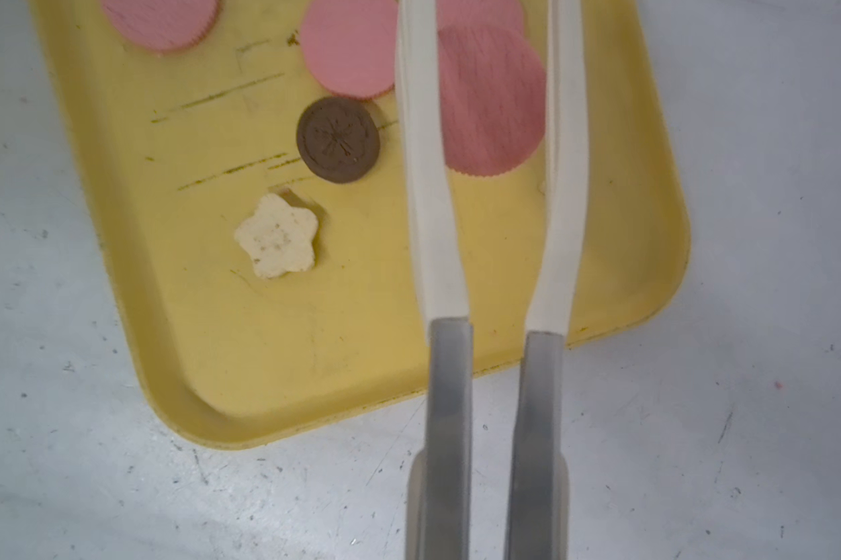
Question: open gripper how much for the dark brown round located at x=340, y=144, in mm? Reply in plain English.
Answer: Probably around 30 millimetres.

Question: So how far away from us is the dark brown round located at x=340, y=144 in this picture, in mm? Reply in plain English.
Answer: That's 175 millimetres.

